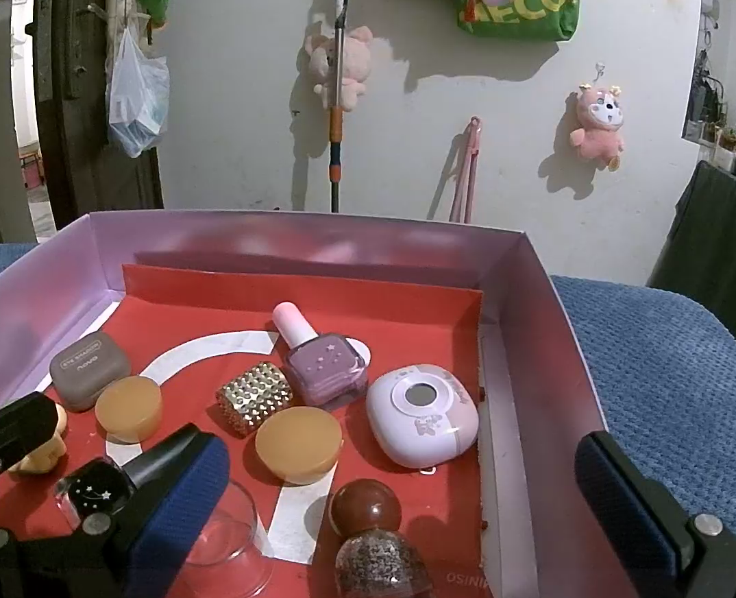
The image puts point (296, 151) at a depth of 125.6 centimeters.
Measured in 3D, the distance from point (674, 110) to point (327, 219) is 133.1 centimeters.
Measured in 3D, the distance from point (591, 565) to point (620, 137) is 124.3 centimeters.
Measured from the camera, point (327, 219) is 24.6 centimeters away.
